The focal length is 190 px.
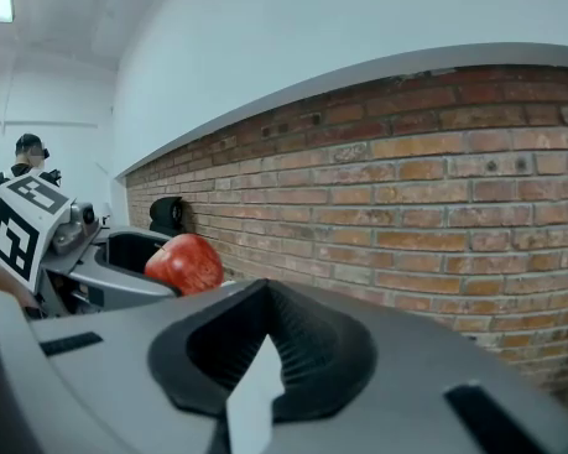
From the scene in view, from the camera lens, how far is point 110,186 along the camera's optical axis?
1.71 metres

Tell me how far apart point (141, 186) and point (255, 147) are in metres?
1.43

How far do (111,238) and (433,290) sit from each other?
0.64 m

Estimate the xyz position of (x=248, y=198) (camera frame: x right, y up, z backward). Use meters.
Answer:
(-0.135, 0.105, -0.688)

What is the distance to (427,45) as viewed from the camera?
0.19 meters

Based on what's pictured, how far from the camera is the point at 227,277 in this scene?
866 mm

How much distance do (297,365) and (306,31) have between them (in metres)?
0.56

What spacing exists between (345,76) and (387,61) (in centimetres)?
9.7

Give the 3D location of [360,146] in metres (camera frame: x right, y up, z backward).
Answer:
(0.201, 0.202, -0.433)

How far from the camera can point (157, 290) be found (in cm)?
13.6

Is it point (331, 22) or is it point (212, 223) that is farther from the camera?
point (212, 223)

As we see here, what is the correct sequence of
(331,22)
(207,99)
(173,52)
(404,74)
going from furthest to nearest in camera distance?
(173,52)
(207,99)
(404,74)
(331,22)

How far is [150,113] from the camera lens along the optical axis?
80.4cm

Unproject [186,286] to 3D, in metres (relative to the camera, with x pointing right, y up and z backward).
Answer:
(-0.081, -0.052, -0.148)

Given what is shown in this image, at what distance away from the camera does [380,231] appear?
45.9cm

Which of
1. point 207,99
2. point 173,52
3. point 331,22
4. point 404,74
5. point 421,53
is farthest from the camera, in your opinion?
point 173,52

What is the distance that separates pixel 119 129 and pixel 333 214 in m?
2.14

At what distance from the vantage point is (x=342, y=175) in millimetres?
480

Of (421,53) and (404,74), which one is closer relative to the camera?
(421,53)

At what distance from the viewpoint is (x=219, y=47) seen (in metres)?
0.43

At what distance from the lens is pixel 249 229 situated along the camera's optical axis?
71.8cm

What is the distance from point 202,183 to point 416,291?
925 millimetres

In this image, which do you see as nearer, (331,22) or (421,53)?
(421,53)
